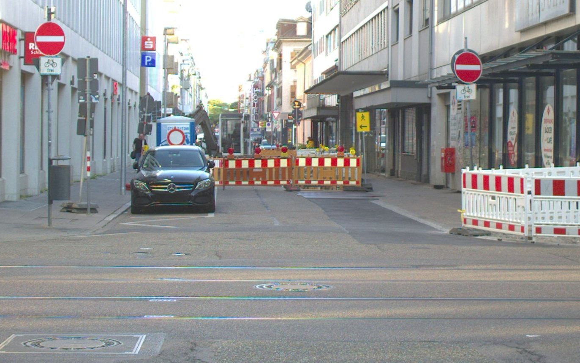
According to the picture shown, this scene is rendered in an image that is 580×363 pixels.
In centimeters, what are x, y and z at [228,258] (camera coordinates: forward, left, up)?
(1950, 83, -103)

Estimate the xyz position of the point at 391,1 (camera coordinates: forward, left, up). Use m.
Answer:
(63.63, -4.47, 7.86)

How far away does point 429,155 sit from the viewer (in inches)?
1976

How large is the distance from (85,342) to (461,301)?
179 inches

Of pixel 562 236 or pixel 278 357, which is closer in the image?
pixel 278 357

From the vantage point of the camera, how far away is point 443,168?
46.6m

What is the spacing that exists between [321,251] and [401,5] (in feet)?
126

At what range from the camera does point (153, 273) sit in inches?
672

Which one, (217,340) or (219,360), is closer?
(219,360)

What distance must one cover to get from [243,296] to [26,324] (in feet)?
9.23

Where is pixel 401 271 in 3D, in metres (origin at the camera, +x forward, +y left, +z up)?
(17.68, -1.36, -1.09)

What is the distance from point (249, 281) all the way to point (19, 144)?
1774 cm

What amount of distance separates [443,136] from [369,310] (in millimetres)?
32699

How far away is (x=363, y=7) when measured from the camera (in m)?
77.1

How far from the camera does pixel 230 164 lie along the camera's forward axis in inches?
1789

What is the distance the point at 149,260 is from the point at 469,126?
22869mm

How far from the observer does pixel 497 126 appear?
131 ft

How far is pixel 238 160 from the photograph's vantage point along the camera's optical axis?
147 feet

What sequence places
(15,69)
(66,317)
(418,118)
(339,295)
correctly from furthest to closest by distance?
1. (418,118)
2. (15,69)
3. (339,295)
4. (66,317)

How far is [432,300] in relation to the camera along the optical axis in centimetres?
1428

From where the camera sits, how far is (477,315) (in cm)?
1324

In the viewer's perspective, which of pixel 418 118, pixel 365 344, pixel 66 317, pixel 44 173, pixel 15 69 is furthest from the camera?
pixel 418 118

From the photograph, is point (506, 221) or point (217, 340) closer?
point (217, 340)
